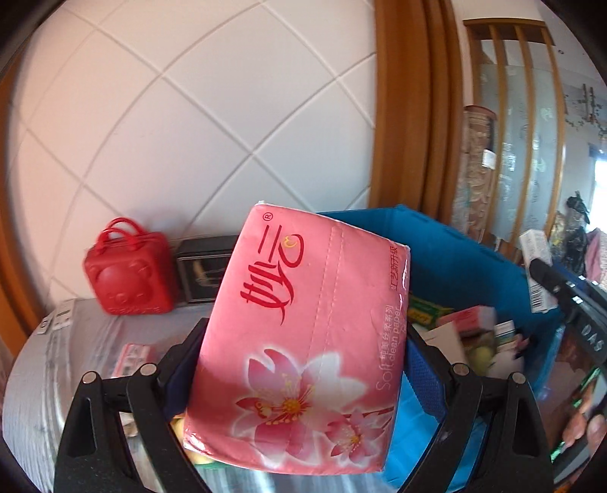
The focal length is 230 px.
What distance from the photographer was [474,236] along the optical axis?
1.028 m

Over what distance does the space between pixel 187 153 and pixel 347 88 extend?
0.597m

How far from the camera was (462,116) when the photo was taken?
73.4 centimetres

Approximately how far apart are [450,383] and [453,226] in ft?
3.867

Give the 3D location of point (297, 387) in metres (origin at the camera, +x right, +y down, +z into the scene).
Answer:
(-0.002, 0.049, 0.077)

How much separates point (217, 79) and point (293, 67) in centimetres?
25.2

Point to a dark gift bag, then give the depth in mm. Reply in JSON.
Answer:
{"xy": [201, 269], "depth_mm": 626}

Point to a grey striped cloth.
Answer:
[76, 341]

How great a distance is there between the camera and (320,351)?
8.4 cm

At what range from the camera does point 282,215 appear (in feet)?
0.351

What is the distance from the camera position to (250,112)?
613 millimetres

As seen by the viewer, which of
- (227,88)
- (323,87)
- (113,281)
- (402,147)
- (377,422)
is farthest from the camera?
(402,147)

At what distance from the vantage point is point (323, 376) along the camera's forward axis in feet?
0.262

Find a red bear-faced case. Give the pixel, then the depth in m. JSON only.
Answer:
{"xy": [129, 277], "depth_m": 0.500}

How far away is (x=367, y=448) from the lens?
67mm

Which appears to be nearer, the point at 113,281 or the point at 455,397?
the point at 455,397

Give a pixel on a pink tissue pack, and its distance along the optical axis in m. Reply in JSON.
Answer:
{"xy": [304, 341], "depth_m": 0.085}

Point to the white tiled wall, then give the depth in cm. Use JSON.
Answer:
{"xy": [171, 114], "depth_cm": 52.0}

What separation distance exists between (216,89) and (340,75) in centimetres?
43.8

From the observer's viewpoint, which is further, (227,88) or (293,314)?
(227,88)

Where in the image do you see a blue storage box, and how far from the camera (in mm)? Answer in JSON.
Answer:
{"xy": [455, 258], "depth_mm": 473}

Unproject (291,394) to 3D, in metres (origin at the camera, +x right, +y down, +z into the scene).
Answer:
(-0.004, 0.051, 0.075)

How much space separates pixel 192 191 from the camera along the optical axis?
655mm
